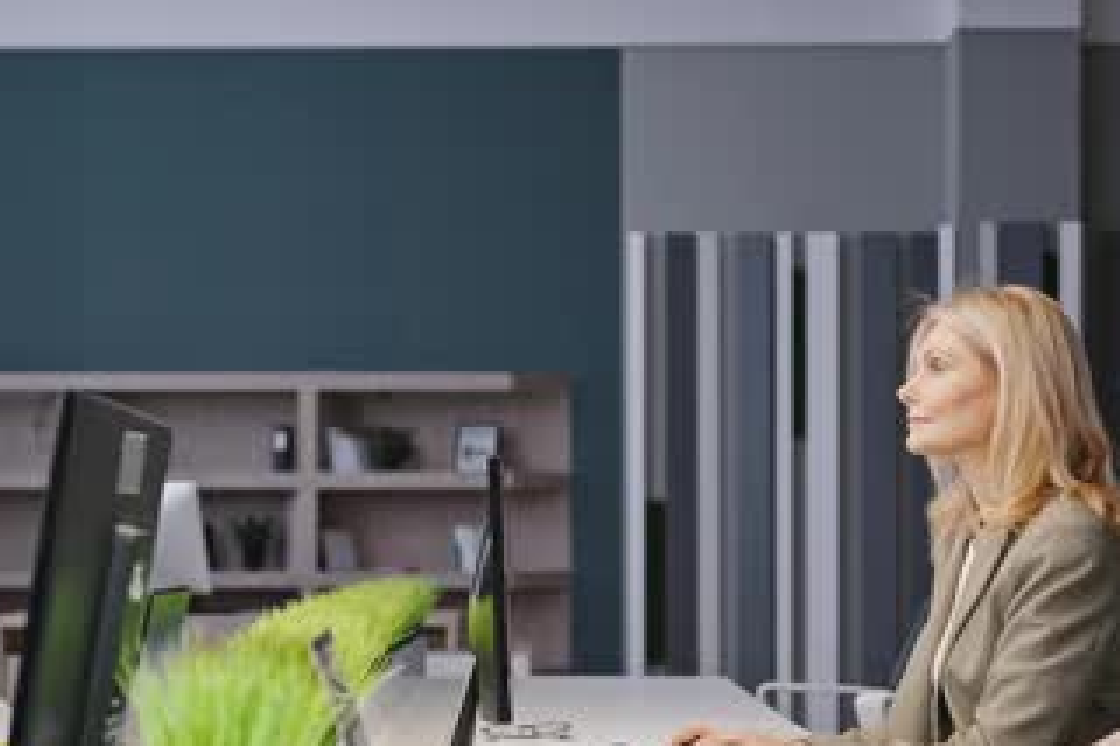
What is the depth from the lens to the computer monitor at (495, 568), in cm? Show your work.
Opposite edges: (487, 458), (495, 724)
True size across the line of sight: about 39.1 cm
Size in the image = sqrt((495 - 487)^2 + (724 - 458)^2) = 266 px
Focal length: about 2220 px
Depth = focal length * true size / size in the image = 2220 * 39.1 / 266 = 326.3 cm
